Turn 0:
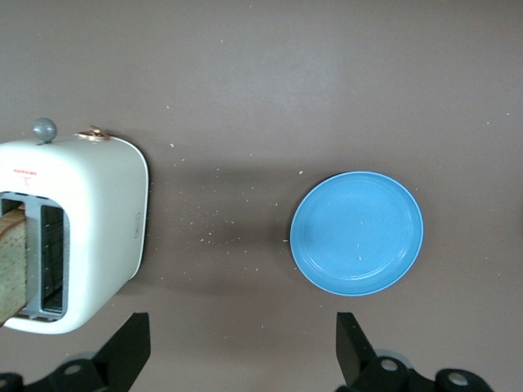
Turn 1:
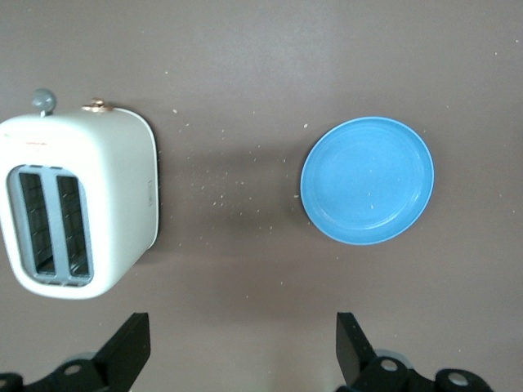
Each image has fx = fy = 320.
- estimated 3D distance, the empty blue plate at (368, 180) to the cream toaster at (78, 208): 40.4 centimetres.
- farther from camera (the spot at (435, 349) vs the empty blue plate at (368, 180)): The spot at (435, 349).
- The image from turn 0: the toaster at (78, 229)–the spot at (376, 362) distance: 32.7 centimetres.
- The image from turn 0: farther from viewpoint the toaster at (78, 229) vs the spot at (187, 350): The spot at (187, 350).
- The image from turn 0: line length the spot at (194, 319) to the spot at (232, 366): 11.4 centimetres.
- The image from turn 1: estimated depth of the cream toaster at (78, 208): 38.0 centimetres.
